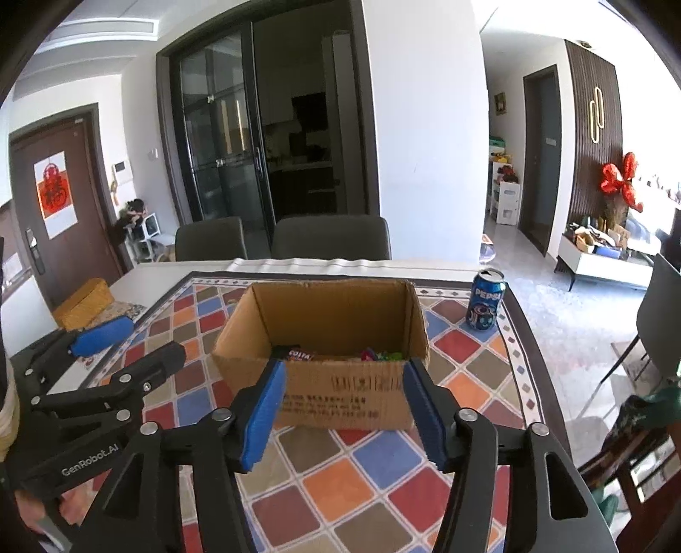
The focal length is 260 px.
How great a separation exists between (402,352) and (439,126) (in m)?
1.213

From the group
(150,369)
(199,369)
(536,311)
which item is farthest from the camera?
(536,311)

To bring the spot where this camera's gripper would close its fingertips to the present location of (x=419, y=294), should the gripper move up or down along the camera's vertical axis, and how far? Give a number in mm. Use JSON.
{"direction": "up", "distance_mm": 34}

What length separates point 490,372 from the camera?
1.214 feet

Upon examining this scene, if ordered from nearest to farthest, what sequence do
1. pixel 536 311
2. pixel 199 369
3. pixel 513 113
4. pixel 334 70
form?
pixel 199 369, pixel 334 70, pixel 536 311, pixel 513 113

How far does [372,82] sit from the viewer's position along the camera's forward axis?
3.273 feet

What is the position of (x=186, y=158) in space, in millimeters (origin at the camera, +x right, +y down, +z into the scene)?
(-1190, -1018, 1523)

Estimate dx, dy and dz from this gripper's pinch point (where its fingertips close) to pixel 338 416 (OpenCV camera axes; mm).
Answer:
(-8, 115, 168)

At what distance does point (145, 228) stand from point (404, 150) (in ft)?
6.581

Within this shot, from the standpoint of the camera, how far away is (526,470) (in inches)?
2.15

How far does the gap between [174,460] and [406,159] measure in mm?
1417

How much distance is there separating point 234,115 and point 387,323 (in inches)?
68.46

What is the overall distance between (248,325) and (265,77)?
1870 mm

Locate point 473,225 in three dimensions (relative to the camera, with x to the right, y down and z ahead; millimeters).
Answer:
(726, -382, 1319)

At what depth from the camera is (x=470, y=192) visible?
4.007ft

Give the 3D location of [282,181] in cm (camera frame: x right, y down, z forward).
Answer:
(-58.7, -106.5, 231.0)

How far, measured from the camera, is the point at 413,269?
2.225ft

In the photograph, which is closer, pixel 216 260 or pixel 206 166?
pixel 216 260

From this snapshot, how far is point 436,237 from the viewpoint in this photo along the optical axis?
1411 millimetres

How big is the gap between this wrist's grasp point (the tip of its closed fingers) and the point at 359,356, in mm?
306

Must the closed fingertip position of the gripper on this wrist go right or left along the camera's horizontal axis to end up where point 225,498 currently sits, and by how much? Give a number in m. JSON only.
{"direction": "left", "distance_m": 0.032}

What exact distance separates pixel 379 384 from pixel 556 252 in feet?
8.787

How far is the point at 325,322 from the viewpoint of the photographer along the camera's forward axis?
1.301 feet

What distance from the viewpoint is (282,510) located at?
226 millimetres

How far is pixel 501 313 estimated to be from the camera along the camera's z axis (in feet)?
1.619

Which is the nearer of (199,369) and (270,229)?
(199,369)
